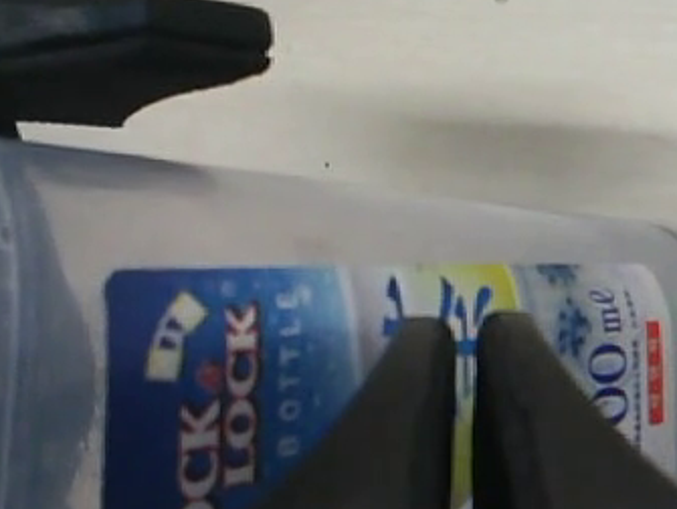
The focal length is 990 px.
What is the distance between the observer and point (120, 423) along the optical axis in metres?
0.110

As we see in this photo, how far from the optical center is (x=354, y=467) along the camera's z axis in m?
0.082

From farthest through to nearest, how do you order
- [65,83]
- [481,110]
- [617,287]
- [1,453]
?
[481,110] → [617,287] → [65,83] → [1,453]

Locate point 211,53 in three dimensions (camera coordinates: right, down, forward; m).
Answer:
(-0.015, -0.023, 0.115)

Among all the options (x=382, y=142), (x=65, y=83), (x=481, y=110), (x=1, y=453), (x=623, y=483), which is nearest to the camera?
(x=623, y=483)

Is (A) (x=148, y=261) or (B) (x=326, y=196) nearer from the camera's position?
(A) (x=148, y=261)

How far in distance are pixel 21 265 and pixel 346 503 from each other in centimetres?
4.9

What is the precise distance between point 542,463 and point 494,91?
162 mm

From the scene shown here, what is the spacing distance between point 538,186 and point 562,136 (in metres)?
0.013

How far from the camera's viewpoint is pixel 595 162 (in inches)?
8.17

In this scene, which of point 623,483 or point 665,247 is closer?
point 623,483

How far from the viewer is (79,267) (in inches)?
4.41

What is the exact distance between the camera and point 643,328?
160mm

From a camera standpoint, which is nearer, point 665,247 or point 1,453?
point 1,453

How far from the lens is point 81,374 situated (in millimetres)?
109

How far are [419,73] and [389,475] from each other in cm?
18.8

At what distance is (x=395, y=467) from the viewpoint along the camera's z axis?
0.082 metres

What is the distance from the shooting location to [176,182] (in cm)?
13.0

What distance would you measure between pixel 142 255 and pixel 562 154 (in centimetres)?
12.3

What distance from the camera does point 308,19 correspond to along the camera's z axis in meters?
0.301

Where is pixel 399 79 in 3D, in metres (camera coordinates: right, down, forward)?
(0.016, -0.047, 0.263)

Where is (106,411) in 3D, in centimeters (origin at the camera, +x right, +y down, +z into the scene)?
(-2.4, 1.6, 11.0)

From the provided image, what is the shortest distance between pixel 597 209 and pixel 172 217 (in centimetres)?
11.2
